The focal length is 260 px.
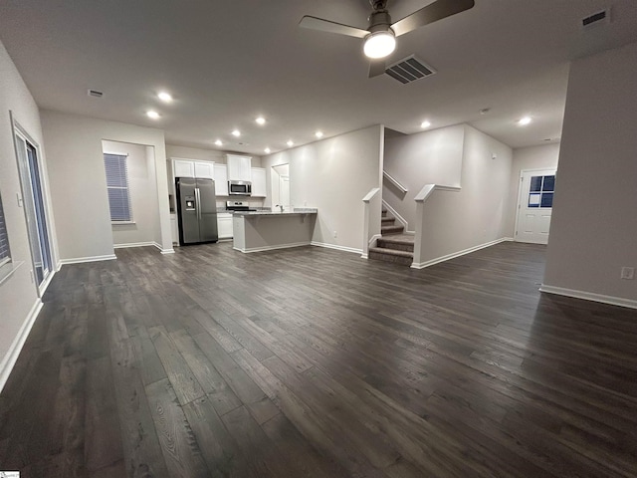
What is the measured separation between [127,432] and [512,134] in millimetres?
8210

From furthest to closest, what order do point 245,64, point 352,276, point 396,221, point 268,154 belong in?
point 268,154
point 396,221
point 352,276
point 245,64

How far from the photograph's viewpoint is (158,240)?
645cm

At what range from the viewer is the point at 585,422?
1.39m

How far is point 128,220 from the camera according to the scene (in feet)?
22.4

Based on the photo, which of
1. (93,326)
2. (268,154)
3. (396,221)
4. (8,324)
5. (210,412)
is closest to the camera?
(210,412)

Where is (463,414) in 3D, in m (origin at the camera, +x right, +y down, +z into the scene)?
(0.81, 0.99, 1.44)

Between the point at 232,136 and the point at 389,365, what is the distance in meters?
6.25

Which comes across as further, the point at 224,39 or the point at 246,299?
the point at 246,299

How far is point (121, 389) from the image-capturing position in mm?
1636

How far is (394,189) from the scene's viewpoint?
270 inches

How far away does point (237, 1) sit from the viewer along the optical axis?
80.6 inches

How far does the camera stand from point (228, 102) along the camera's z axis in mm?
4102

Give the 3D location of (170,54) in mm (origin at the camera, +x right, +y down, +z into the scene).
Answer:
(-1591, -1988, 2766)

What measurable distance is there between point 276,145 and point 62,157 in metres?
4.53

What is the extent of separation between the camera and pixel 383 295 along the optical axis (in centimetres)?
329

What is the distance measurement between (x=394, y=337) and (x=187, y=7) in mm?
3279

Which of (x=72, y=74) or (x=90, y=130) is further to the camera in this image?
(x=90, y=130)

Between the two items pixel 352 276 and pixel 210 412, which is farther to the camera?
pixel 352 276

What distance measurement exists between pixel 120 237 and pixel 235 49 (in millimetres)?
6220

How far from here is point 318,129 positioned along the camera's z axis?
5.73 m

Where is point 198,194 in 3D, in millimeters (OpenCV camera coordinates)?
(-3278, -1210, 7020)

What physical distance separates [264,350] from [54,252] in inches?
190
